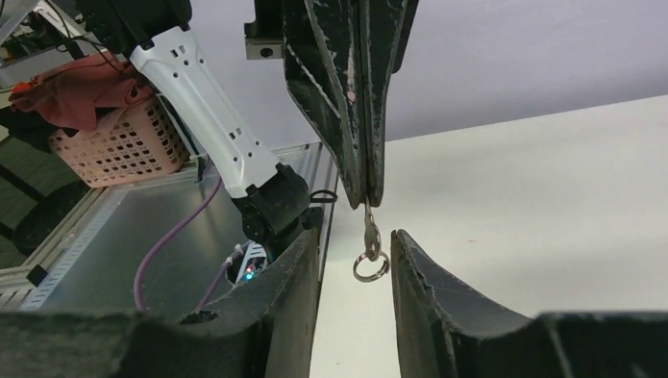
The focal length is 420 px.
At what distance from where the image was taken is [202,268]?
0.65 m

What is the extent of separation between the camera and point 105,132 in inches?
31.21

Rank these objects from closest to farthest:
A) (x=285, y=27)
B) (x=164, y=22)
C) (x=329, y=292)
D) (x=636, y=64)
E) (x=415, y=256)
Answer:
(x=415, y=256) < (x=285, y=27) < (x=164, y=22) < (x=329, y=292) < (x=636, y=64)

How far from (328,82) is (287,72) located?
28 mm

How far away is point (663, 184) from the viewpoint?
52.6 centimetres

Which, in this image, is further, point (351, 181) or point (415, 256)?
point (351, 181)

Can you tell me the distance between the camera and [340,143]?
0.18 meters

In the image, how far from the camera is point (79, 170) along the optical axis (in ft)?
2.99

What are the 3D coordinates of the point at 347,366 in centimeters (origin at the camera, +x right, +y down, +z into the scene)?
(1.5, 19.6, 45.5)

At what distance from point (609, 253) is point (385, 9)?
0.46 metres

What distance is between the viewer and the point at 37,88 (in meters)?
0.80

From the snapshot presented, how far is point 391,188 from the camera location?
677 millimetres

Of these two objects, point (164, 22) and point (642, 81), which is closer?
point (164, 22)

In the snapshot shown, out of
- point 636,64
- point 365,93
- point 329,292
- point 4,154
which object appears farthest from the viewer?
point 4,154

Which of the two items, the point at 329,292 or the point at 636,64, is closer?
the point at 329,292

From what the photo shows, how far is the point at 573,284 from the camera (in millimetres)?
452

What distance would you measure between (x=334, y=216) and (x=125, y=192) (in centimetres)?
50.9

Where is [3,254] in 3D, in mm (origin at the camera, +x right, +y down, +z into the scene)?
(-1768, 351, 2316)

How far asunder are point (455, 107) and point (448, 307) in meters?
0.75

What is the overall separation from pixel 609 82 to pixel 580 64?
0.07 m

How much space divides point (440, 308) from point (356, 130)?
0.10 metres

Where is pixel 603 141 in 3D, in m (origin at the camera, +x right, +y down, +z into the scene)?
(0.420, -0.074, 0.620)

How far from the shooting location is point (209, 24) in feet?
2.40
